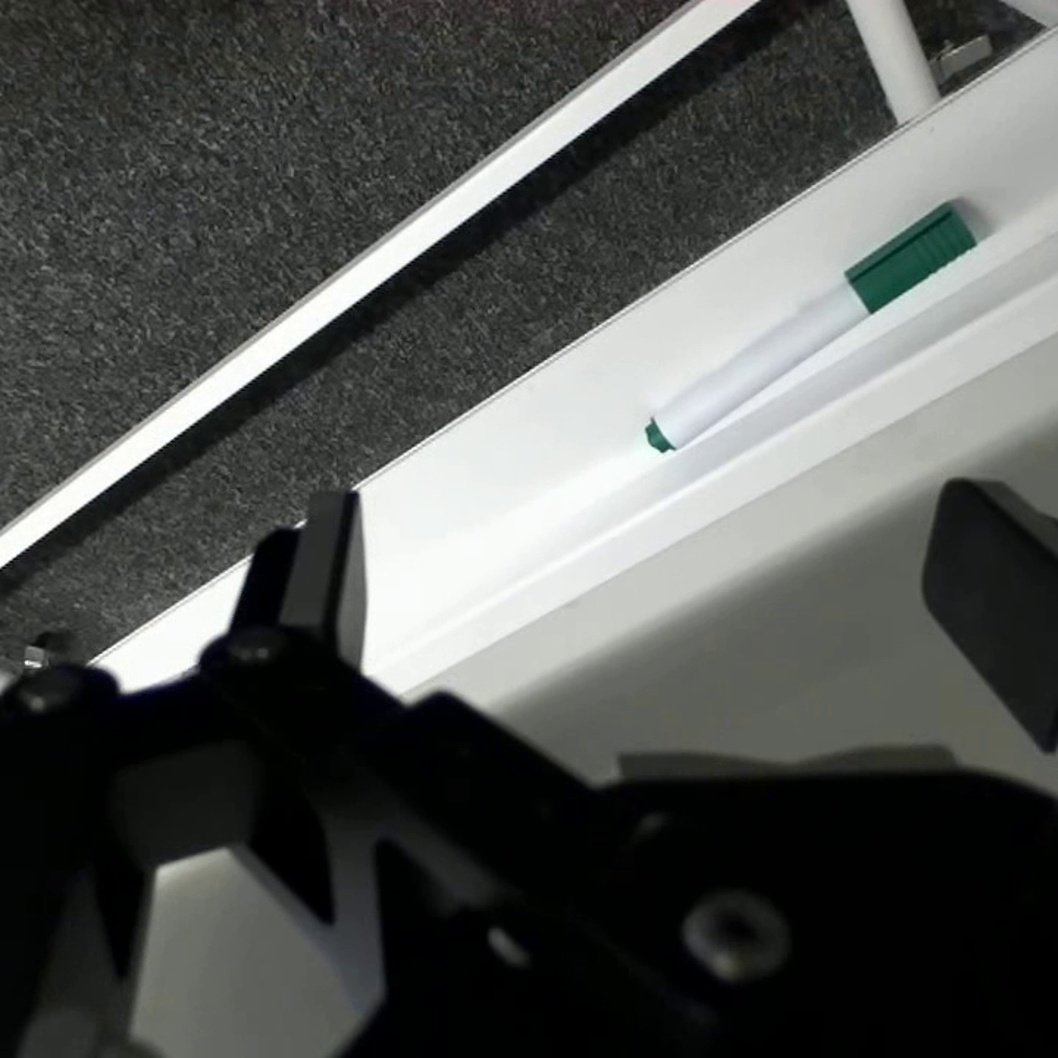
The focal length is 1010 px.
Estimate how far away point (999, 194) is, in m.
0.359
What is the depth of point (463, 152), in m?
0.998
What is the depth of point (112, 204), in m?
1.014
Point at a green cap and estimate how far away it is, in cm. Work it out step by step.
Location: (911, 259)
Edges: (859, 294), (962, 221)
Apparent size = sqrt((962 - 859)^2 + (294 - 221)^2) = 126 px
True size ≈ 4.3 cm
Distance from the camera = focal length * true size / apparent size = 1010 * 4.3 / 126 = 34.5 cm
